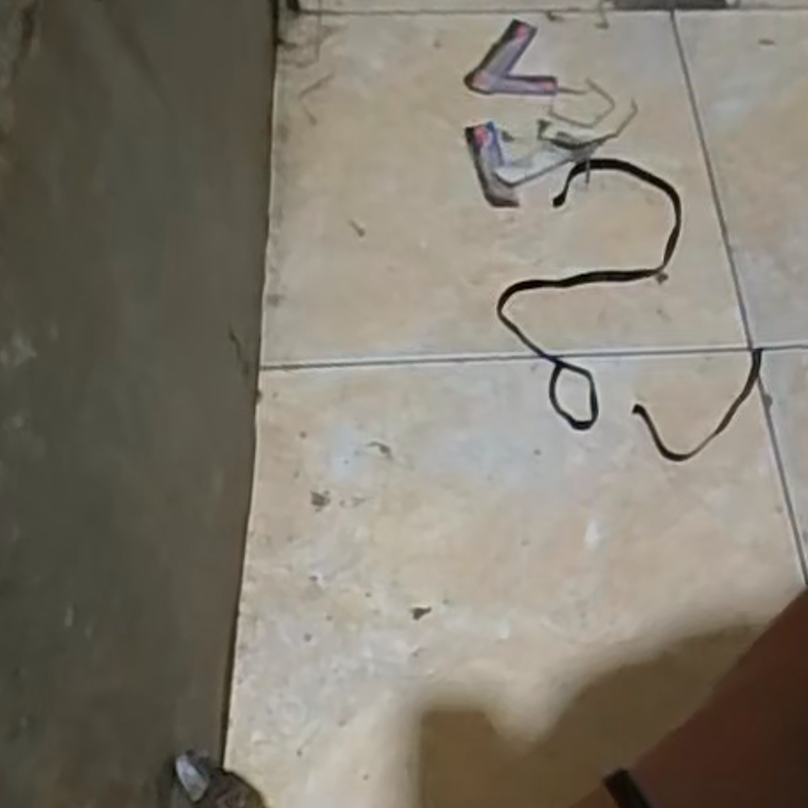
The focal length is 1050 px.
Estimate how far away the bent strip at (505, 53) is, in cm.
90.6
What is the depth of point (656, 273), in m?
0.759
